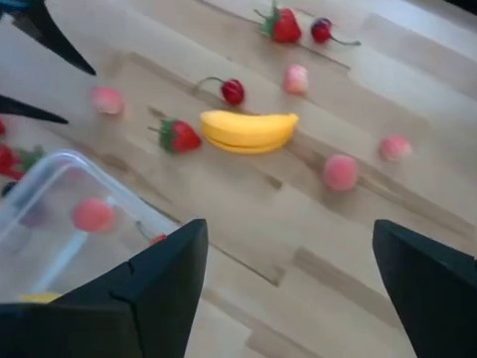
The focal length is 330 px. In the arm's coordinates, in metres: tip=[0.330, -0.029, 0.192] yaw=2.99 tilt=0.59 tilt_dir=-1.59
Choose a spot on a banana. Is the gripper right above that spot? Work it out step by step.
Banana: pixel (248, 129)
Spot straight below the gripper: (297, 247)
Gap right in the image: about -0.043 m
Gap up in the image: about 0.106 m
Image right, in the arm's axes = (cos(yaw), sin(yaw)) = (cos(2.99), sin(2.99)) = (-0.989, 0.151)
Image up, in the arm's axes = (-sin(yaw), cos(yaw)) = (-0.151, -0.989)
Move = gap right * image right + gap up * image up = -0.043 * (-0.989, 0.151) + 0.106 * (-0.151, -0.989) = (0.027, -0.111) m
New position = tip + move = (0.330, -0.029) + (0.027, -0.111) = (0.357, -0.140) m
Length of the move = sqrt(0.027^2 + (-0.111)^2) = 0.114 m
Lined up (within 0.02 m)? 0.114 >= 0.02, so no
